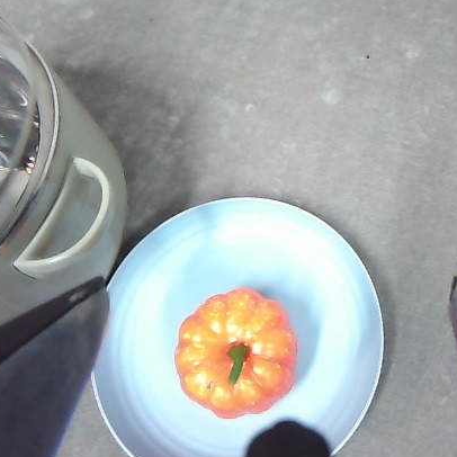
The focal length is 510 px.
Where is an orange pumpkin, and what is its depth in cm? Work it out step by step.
Pixel: (238, 342)
Edges: (217, 295), (254, 412)
Apparent size = √((254 - 217)² + (412 - 295)²) = 123 px
True size ≈ 7.3 cm
Depth = focal length × true size / apparent size = 510 × 7.3 / 123 = 30.3 cm
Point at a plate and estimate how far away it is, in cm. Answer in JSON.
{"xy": [224, 244], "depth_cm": 39.6}
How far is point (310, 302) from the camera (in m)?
0.372
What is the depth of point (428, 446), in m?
0.328
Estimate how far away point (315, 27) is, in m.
0.497
